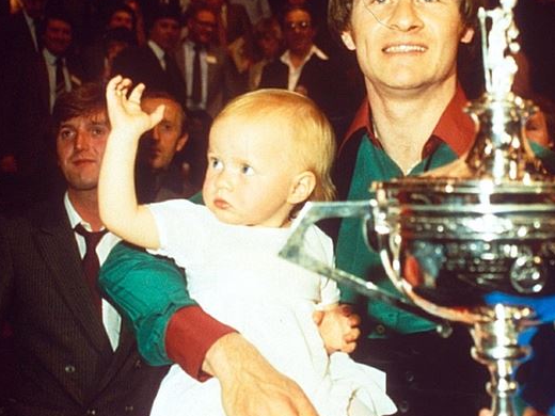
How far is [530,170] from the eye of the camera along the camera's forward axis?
1097 millimetres

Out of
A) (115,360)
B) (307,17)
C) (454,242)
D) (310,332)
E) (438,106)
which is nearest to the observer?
(454,242)

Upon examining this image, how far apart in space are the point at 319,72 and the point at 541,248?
223 inches

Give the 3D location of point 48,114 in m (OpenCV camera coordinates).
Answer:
(-1.30, -0.53, 6.20)

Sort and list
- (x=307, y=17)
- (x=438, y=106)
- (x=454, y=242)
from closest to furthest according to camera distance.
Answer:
(x=454, y=242) → (x=438, y=106) → (x=307, y=17)

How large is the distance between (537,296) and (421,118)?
3.45ft

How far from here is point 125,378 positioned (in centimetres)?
278

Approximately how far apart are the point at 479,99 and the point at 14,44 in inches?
216

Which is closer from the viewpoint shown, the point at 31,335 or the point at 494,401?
the point at 494,401

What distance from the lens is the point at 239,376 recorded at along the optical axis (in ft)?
5.05

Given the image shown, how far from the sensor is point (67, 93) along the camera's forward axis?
134 inches

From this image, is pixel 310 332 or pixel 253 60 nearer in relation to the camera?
pixel 310 332

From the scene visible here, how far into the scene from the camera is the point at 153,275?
5.86ft

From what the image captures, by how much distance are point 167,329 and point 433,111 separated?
0.73 m

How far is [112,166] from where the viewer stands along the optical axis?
5.49 ft

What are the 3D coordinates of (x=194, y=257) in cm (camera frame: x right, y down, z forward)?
(-14, 8, 178)

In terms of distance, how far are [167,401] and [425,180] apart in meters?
0.82

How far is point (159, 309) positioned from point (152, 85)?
3.24 m

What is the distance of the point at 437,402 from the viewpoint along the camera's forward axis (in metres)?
1.81

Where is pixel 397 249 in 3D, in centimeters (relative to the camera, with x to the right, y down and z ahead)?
(13, 4, 108)

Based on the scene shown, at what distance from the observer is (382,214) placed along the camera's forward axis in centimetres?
110

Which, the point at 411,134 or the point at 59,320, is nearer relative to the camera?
the point at 411,134

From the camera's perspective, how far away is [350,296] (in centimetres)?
190
